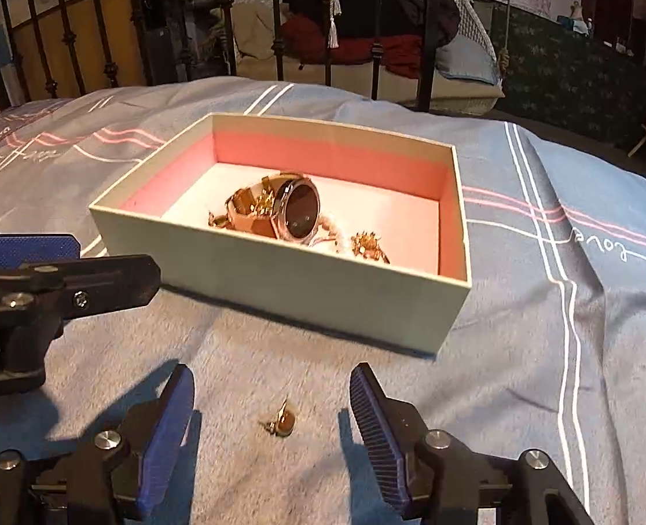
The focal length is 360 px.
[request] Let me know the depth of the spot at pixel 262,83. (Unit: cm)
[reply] 45.2 cm
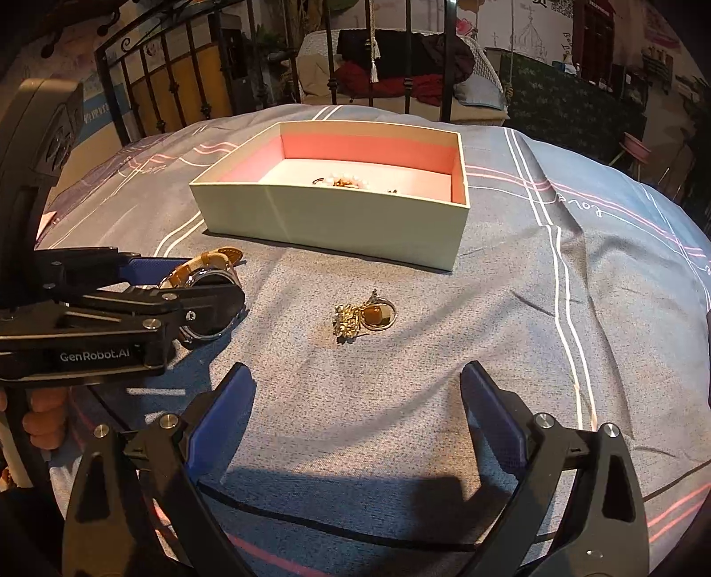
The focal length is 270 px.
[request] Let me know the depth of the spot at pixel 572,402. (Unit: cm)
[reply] 9.7 cm
